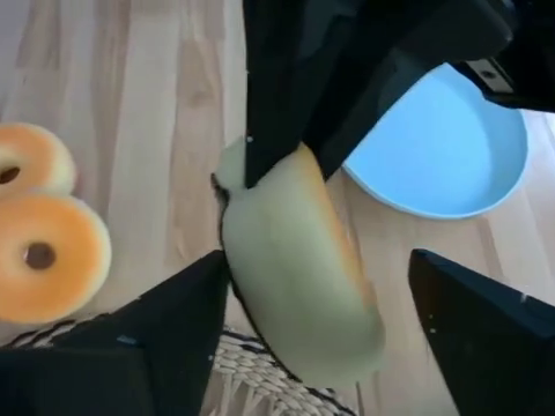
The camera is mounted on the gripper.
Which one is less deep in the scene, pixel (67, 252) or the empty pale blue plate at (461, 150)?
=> Pixel (67, 252).
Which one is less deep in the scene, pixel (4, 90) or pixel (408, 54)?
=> Pixel (408, 54).
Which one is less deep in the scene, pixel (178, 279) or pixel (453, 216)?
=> Pixel (178, 279).
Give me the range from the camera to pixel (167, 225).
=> About 28.6 cm.
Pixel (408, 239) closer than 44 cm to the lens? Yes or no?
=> Yes.
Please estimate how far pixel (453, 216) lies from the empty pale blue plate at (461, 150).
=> About 8.1 cm.
